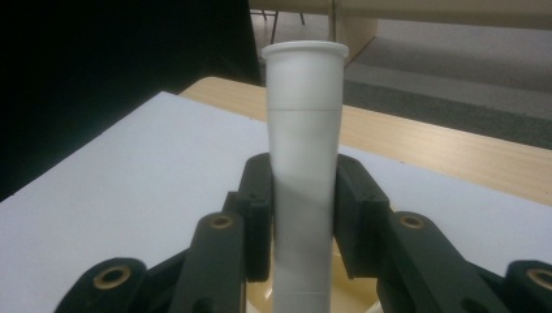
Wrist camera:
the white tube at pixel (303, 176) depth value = 8.1 cm.
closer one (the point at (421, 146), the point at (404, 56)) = The point at (421, 146).
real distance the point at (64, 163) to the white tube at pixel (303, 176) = 41.9 cm.
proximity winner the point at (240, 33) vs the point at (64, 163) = The point at (64, 163).
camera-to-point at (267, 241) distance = 7.4 cm.
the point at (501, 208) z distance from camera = 23.9 cm.
